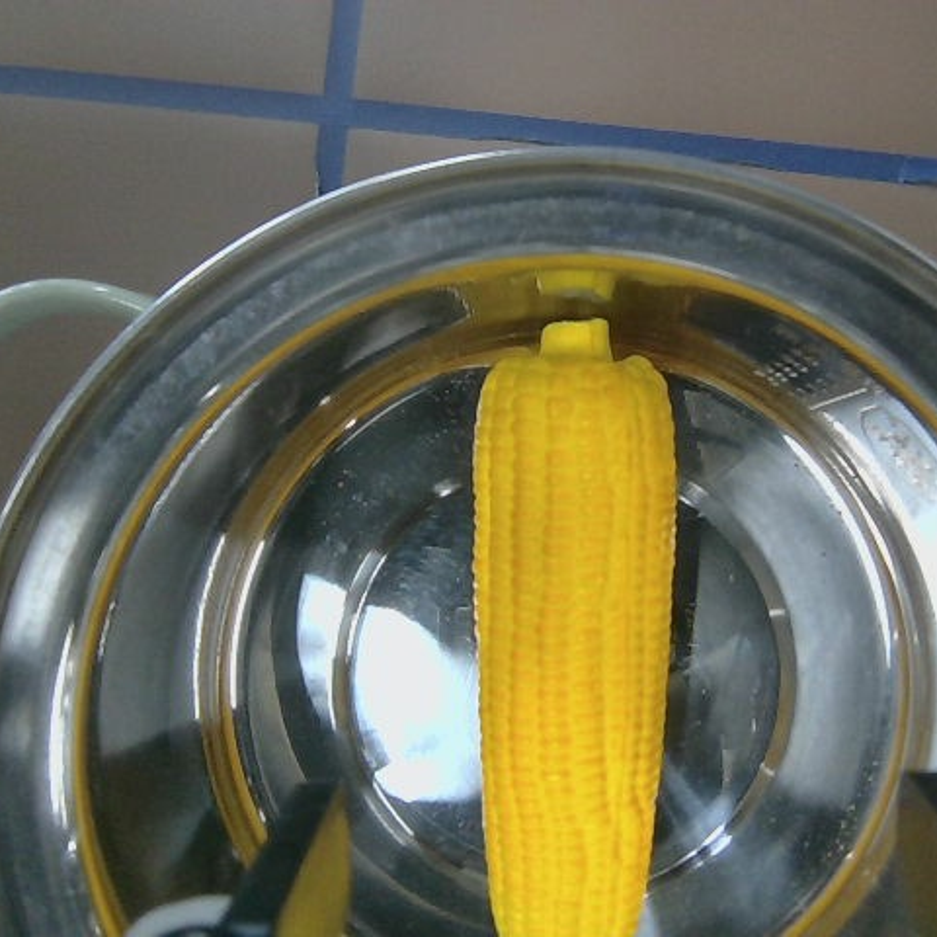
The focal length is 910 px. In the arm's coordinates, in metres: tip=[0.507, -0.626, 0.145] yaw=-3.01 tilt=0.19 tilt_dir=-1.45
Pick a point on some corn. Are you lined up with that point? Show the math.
Corn: at (572, 428)
Where the gripper would land: (601, 733)
Offset right in the picture ≈ -0.006 m
Offset up in the picture ≈ 0.071 m
Picture right, in the arm's axes = (cos(yaw), sin(yaw)) = (cos(-3.01), sin(-3.01)) = (-0.991, -0.131)
Picture up, in the arm's axes = (-sin(yaw), cos(yaw)) = (0.131, -0.991)
Move = offset right * picture right + offset up * picture up = -0.006 * (-0.991, -0.131) + 0.071 * (0.131, -0.991) = (0.015, -0.070) m
New position = tip + move = (0.507, -0.626) + (0.015, -0.070) = (0.522, -0.696) m
Length of the move = sqrt(0.015^2 + (-0.070)^2) = 0.072 m
Lined up (within 0.02 m)? 0.072 >= 0.02, so no
